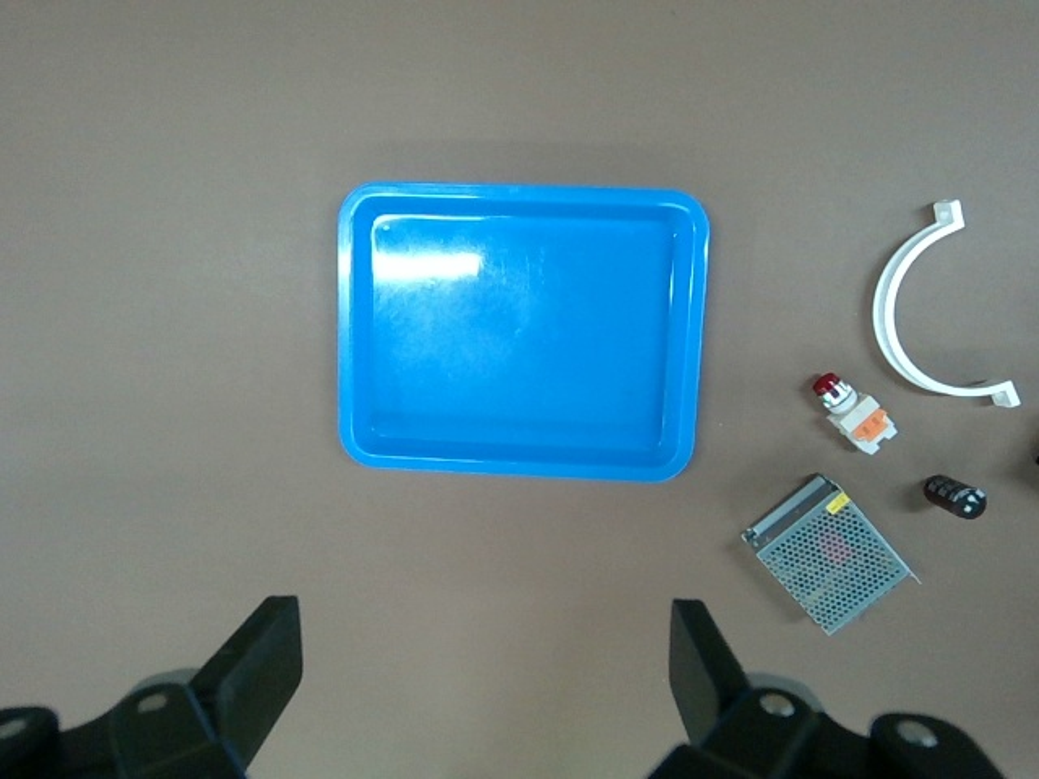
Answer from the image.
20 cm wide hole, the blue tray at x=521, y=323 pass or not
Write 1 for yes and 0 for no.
0
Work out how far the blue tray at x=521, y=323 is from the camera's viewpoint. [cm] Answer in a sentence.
The blue tray at x=521, y=323 has a depth from the camera of 59.9 cm.
